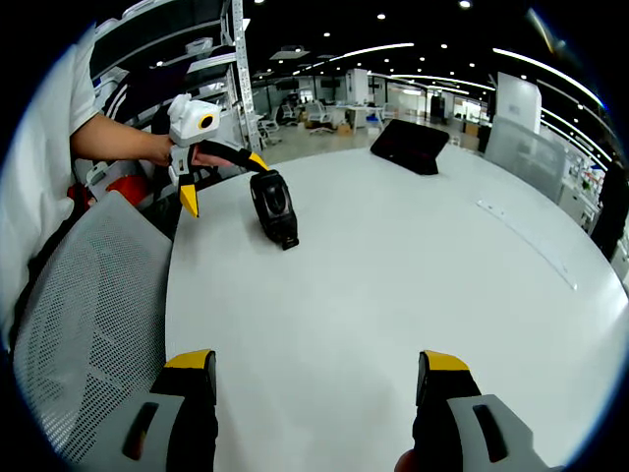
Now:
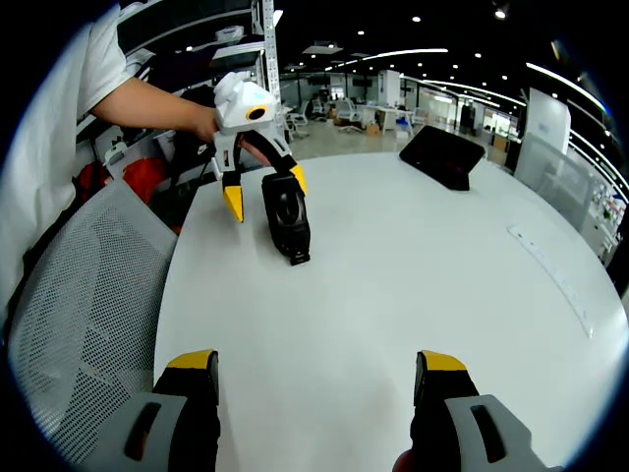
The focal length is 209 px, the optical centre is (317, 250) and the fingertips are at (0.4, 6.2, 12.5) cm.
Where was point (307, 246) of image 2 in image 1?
[295, 231]
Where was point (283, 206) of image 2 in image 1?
[272, 197]
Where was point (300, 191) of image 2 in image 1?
[285, 185]
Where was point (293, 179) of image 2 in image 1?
[278, 175]
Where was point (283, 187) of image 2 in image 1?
[270, 182]
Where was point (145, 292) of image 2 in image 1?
[148, 295]
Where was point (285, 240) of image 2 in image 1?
[276, 228]
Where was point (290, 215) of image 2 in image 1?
[278, 206]
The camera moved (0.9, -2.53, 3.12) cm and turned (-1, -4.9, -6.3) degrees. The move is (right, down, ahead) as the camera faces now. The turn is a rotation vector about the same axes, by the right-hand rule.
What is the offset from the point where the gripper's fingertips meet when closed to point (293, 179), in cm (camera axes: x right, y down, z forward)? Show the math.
In image 1: (278, 175)
Lens distortion: too large to triangulate
Depth ~ 24.1 cm
Right of the camera ~ -2.9 cm
Down from the camera ~ -8.6 cm
Offset = (right, down, depth) - fingertips = (-2.9, -8.6, 24.1) - (0.4, 6.2, 12.5) = (-3.3, -14.8, 11.6) cm
Would closing now pinch that exact spot? no
